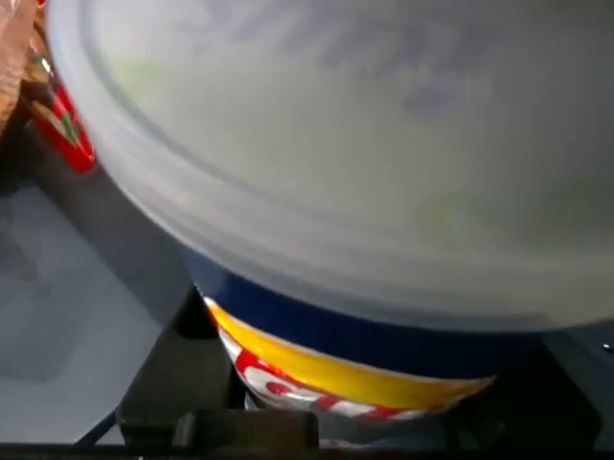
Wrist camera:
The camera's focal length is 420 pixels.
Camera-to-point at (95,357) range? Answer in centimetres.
about 22.3cm

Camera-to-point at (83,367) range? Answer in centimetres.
about 22.0cm

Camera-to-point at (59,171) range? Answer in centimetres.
about 29.7cm

